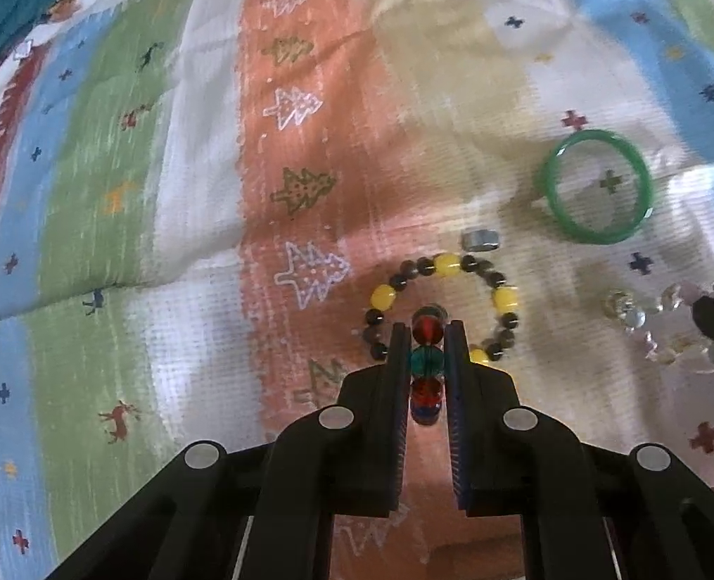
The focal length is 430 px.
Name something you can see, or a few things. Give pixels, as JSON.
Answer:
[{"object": "red-and-teal glass bead bracelet", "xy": [425, 361]}]

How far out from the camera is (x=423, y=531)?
0.641 ft

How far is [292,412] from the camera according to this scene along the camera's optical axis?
21.9 centimetres

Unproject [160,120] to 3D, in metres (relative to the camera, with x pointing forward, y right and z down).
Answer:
(0.303, -0.163, -0.128)

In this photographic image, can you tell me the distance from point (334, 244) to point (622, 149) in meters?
0.188

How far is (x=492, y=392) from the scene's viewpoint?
3.52 inches

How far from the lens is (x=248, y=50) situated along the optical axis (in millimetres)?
313

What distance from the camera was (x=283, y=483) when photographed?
0.065 m

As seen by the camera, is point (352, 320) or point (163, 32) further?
point (163, 32)

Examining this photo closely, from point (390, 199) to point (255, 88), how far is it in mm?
148

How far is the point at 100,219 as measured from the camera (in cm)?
27.9

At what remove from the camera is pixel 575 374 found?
0.208 m

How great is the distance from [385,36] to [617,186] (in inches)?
8.39

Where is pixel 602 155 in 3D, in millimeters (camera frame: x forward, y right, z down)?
(231, 154, -83)

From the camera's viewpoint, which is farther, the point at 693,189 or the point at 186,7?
the point at 186,7

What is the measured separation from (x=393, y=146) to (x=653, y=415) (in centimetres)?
22.8

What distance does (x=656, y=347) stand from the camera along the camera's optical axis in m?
0.199

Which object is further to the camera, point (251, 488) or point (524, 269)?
point (524, 269)
